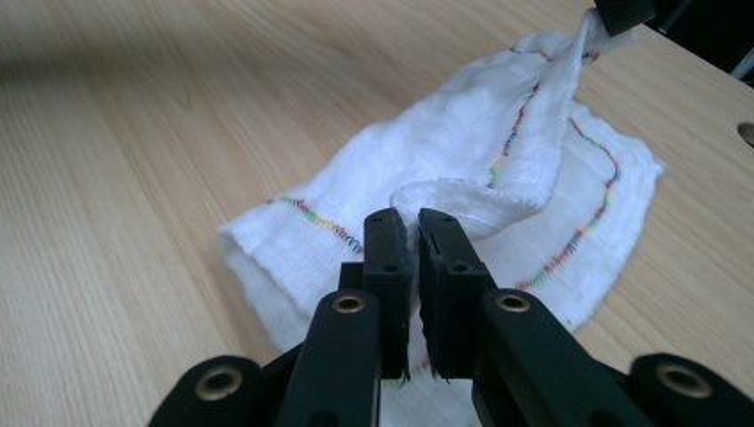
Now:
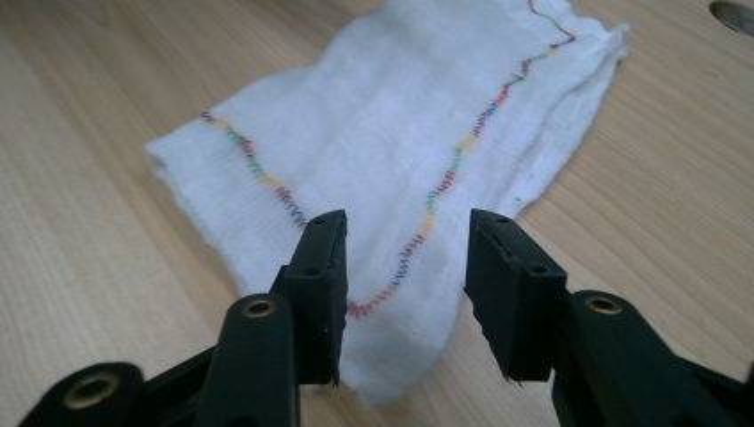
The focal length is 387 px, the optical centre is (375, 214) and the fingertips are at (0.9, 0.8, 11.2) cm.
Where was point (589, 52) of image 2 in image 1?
[631, 170]
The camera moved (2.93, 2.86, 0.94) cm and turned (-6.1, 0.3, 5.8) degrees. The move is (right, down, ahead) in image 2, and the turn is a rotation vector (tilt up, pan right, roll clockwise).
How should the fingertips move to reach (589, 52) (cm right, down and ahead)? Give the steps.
Match in image 1: (631, 170)
Lens distortion: small
Corrected for the turn = (631, 170) rotated by (6.1, -0.3, -5.8) degrees = (626, 102)
Parallax in y = 102 − 52 = 50 px
Pixels from centre = 102 − 214 = -112 px
Depth = (focal length × move down − pixels from centre × move ahead) ÷ parallax = (387 × 2.86 − (-112) × 0.94) ÷ 50 = (1106.82 − (-105.28)) ÷ 50 = 1212.1 ÷ 50 = 24.2 cm
Right of the camera = (x − centre x) × depth ÷ focal length = (589 − 375) × 24.2 ÷ 387 = 13.4 cm
Down from the camera = (y − centre y) × depth ÷ focal length = (52 − 214) × 24.2 ÷ 387 = -10.1 cm
From the fingertips = (right, down, depth) − fingertips = (13.4, -10.1, 24.2) − (0.9, 0.8, 11.2) = (12.5, -10.9, 13.0) cm
Would closing now pinch that exact spot? no
